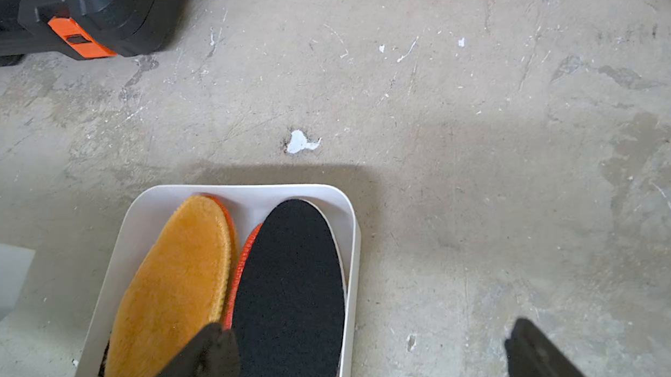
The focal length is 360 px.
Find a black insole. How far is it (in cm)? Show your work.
Location: (289, 304)
Endpoints: (232, 326), (341, 335)
Apparent size = sqrt((341 - 232)^2 + (335 - 326)^2) = 109 px
True size ≈ 7.2 cm
Depth = focal length * true size / apparent size = 360 * 7.2 / 109 = 23.8 cm
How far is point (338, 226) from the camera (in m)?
0.28
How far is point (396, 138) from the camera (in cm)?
29.8
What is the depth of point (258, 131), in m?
0.33
